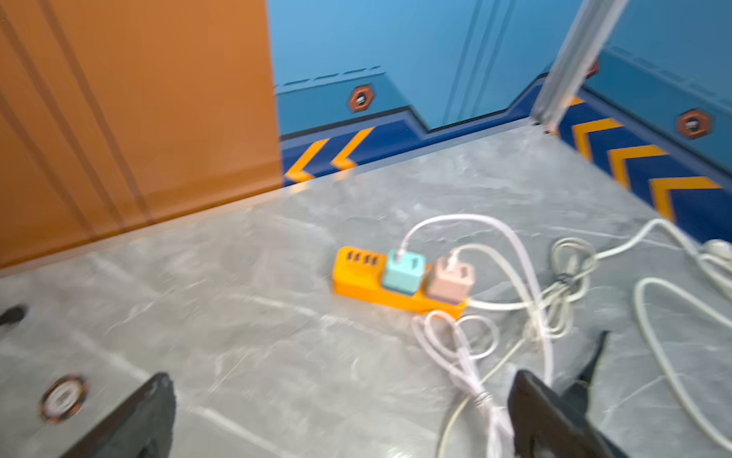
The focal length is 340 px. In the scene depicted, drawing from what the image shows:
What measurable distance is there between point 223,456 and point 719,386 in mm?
529

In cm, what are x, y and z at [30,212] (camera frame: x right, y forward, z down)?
(-40.8, 39.2, -1.9)

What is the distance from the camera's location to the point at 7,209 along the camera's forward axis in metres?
0.376

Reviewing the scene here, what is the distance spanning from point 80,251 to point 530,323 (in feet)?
1.876

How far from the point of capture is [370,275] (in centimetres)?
42.0

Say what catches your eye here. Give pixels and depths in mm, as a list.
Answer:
- teal adapter [404,269]: 380 mm
- pink adapter [449,278]: 375 mm
- orange power strip [358,285]: 415 mm

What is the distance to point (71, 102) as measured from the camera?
1.092 ft

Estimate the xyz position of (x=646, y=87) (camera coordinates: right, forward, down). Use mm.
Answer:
(484, 608, -232)

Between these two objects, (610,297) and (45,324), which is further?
(610,297)

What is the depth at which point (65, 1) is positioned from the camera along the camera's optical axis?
276 millimetres

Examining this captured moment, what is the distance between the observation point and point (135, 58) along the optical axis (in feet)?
1.095

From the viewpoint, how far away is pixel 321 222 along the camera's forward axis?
19.72 inches

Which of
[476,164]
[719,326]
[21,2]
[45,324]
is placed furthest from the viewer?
[476,164]

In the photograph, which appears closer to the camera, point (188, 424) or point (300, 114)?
point (188, 424)

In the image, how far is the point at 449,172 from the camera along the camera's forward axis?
0.598 m

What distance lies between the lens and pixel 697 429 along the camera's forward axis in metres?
0.393

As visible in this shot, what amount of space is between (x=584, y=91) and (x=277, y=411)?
0.760m

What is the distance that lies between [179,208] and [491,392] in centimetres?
46.2
